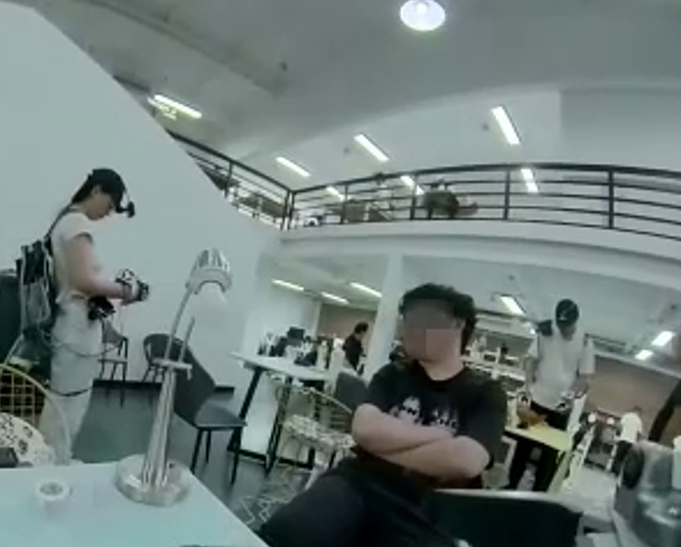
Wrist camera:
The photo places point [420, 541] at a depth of seventy-five centimetres.
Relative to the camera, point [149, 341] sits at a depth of two hundred eighty-five centimetres.
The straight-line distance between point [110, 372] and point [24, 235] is one hundred forty-five centimetres.
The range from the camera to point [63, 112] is two hundred forty-one centimetres.
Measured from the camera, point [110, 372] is two hundred fifty-nine centimetres away.
